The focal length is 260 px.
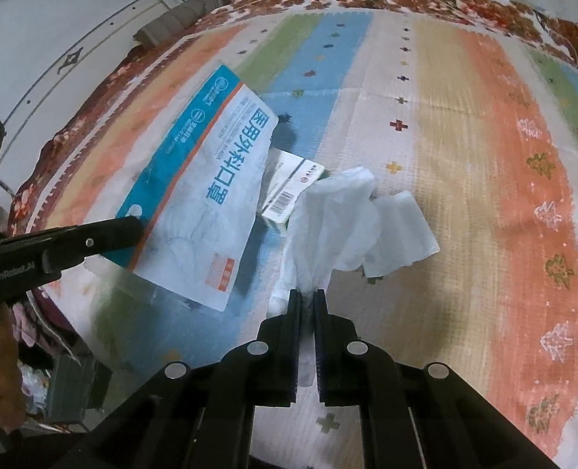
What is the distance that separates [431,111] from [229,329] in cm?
32.8

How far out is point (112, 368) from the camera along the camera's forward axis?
225 millimetres

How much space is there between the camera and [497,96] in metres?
0.257

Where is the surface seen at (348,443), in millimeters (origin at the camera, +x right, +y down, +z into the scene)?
(40, 151, 142)

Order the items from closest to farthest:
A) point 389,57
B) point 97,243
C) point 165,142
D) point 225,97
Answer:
point 97,243, point 165,142, point 225,97, point 389,57

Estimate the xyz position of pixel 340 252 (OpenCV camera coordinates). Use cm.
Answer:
(2.6, 0.9, 13.2)

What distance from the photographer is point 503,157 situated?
215 mm

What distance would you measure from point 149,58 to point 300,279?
3.211 feet

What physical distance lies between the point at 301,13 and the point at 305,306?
2.496 feet

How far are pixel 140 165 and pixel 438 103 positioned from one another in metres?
0.436

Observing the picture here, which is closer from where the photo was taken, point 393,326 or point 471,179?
point 393,326

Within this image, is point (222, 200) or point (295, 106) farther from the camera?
point (295, 106)

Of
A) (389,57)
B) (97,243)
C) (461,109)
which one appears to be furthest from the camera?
(389,57)

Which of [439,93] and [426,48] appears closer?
[439,93]

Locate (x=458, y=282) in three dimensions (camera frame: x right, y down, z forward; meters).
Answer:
(0.134, 0.039, 0.177)

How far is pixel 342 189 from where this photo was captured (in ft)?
0.469

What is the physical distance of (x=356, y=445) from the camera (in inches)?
5.52

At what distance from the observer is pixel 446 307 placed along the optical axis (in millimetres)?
170

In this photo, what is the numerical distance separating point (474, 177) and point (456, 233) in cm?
7.4

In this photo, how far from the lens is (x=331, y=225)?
5.16 inches

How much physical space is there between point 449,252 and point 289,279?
14.7 cm

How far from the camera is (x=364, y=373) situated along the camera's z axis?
67mm

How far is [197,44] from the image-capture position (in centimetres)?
60.1
